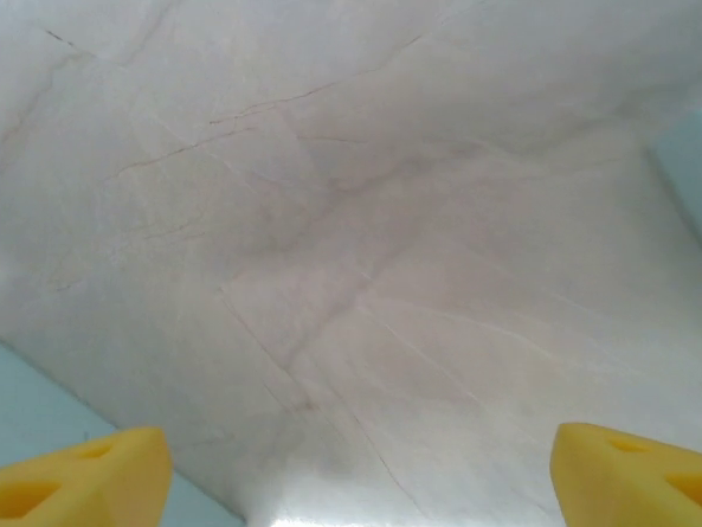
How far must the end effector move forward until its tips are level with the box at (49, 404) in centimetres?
Approx. 8.3 cm.
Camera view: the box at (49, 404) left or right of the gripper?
Left for the box at (49, 404).
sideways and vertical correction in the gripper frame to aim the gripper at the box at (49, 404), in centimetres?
Go 13.0 cm to the left and 6.4 cm down.
